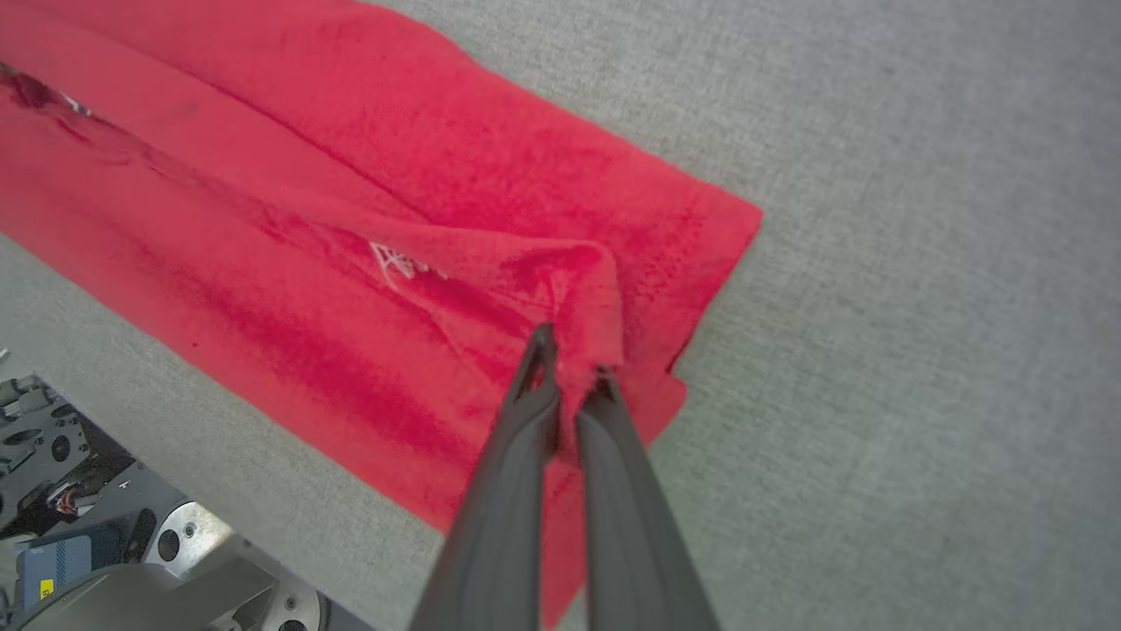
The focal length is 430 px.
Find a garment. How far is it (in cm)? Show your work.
Location: (333, 209)
Endpoints: (235, 391), (435, 32)
Apparent size = sqrt((435 - 235)^2 + (391 - 32)^2) = 411 px
Physical size: about 13.4 cm
Distance from the camera = focal length * physical size / apparent size = 430 * 13.4 / 411 = 14.0 cm
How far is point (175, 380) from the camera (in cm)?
15.5
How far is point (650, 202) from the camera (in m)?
0.120
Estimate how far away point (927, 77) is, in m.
0.119
